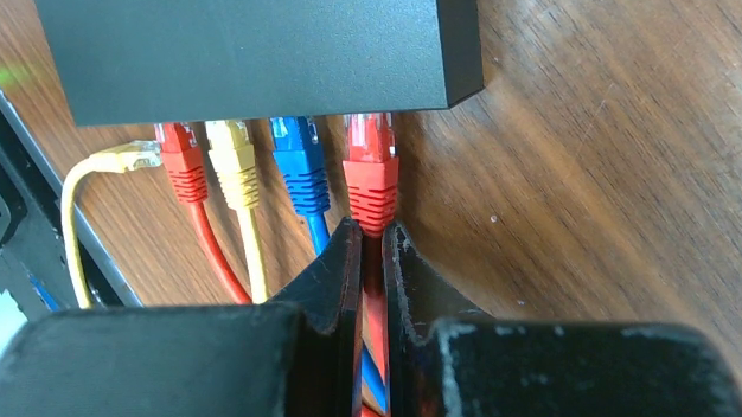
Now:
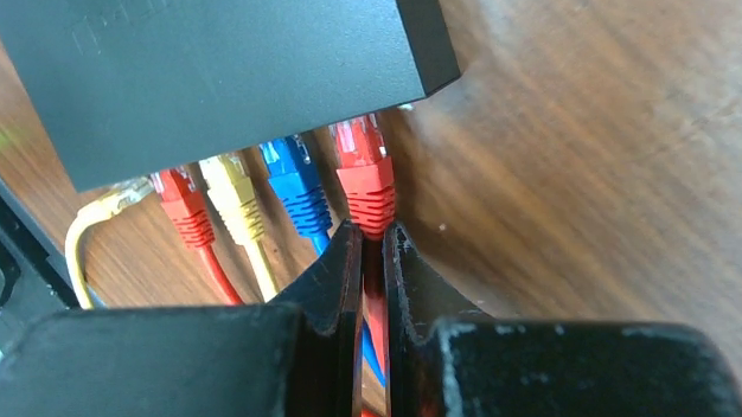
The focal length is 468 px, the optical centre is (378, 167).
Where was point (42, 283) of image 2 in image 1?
[47, 226]
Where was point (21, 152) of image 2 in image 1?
[43, 88]
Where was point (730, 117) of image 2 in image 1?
out of view
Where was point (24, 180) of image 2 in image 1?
[42, 118]
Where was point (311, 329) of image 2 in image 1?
on the gripper
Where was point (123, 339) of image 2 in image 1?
on the gripper
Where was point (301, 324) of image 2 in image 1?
on the gripper
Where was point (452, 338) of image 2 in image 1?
on the gripper
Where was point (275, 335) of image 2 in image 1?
on the gripper
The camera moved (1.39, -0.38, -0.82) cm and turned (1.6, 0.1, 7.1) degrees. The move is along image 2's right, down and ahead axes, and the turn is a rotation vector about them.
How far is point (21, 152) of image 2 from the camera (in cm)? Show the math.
In image 1: (43, 88)
Lens distortion: small
With the camera's turn undone = (43, 88) rotated by (-1.6, -0.1, -7.1) degrees = (36, 143)
Parallax in x = 36 - 21 = 15 px
Pixels from centre = 36 - 378 = -342 px
Depth = (focal length * move right - pixels from centre * move ahead) / parallax = (468 * 1.39 - (-342) * (-0.82)) / 15 = (650.52 - 280.44) / 15 = 370.08 / 15 = 24.7 cm
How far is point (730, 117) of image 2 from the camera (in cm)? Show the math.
In image 1: out of view, so can't triangulate
Depth by eye: about 9.9 cm
